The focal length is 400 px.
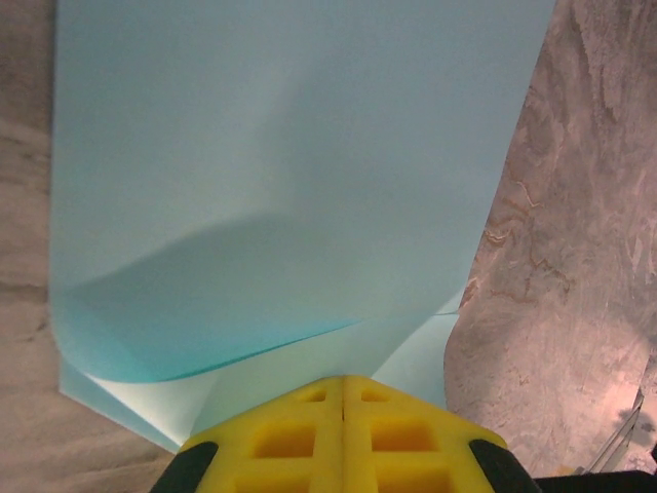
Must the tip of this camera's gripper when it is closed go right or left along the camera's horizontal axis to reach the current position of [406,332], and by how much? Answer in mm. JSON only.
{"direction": "right", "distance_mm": 18}

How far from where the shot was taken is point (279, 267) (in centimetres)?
7.4

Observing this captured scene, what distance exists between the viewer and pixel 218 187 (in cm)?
6.2

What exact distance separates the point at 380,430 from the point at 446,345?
59mm

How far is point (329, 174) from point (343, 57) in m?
0.021

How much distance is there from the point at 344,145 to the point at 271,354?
43mm

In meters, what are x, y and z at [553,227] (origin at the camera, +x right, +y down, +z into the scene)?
(0.089, -0.008, 0.161)

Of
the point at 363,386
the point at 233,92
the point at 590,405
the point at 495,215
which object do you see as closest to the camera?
the point at 233,92

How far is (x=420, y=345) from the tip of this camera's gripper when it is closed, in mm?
32

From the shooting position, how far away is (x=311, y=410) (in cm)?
7.4

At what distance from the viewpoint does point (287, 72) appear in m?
0.065

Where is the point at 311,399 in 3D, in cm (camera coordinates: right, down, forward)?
(-0.4, 3.0, 8.1)

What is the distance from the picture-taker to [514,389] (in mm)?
178

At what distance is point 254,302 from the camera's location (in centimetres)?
7.2

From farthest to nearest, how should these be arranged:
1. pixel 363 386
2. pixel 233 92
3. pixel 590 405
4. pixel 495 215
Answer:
pixel 590 405 > pixel 495 215 > pixel 363 386 > pixel 233 92

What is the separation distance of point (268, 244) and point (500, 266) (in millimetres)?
94

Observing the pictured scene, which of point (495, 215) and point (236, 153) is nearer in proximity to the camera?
point (236, 153)

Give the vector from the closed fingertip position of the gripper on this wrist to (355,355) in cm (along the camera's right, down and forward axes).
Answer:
(0.4, -0.9, 0.2)

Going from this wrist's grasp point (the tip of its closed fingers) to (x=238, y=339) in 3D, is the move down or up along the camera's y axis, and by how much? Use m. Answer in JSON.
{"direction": "up", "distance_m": 0.019}

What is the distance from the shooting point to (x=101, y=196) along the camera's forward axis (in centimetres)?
5.2

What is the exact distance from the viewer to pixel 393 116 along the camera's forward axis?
8.4 centimetres

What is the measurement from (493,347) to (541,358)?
0.203 feet

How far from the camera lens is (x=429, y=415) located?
0.232 ft

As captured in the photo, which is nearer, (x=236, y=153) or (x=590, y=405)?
(x=236, y=153)

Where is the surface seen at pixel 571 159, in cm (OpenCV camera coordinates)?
(9.3, -3.4, 15.6)

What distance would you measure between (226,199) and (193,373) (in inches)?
1.17
